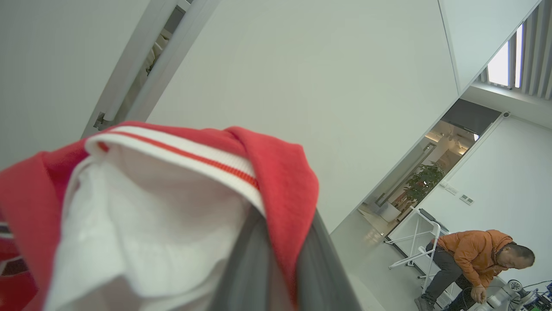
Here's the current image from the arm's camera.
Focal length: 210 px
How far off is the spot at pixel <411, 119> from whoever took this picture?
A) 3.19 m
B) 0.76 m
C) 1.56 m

B

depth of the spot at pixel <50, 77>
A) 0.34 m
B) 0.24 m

A

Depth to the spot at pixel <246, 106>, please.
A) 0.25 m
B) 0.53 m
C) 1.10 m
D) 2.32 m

B

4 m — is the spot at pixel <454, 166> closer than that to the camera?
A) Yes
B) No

A

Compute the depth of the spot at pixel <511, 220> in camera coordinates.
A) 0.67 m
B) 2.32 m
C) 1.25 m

B

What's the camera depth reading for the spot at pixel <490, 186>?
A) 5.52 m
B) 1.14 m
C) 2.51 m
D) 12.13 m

C

